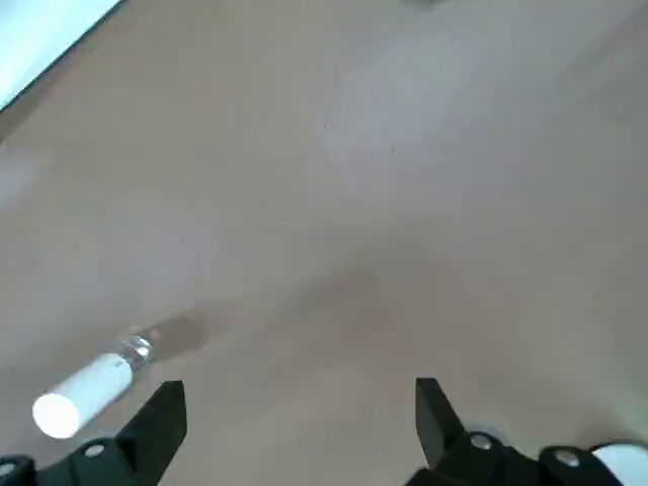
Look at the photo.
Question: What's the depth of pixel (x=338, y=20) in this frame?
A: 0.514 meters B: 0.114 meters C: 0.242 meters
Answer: A: 0.514 meters

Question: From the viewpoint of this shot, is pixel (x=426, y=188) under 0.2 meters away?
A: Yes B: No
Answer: B: No

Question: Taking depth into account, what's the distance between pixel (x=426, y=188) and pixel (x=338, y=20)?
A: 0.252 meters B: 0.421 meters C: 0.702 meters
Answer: A: 0.252 meters

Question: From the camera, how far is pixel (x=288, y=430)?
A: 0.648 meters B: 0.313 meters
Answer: A: 0.648 meters

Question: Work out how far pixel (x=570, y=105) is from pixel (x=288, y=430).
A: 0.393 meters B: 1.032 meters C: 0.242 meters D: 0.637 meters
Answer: D: 0.637 meters

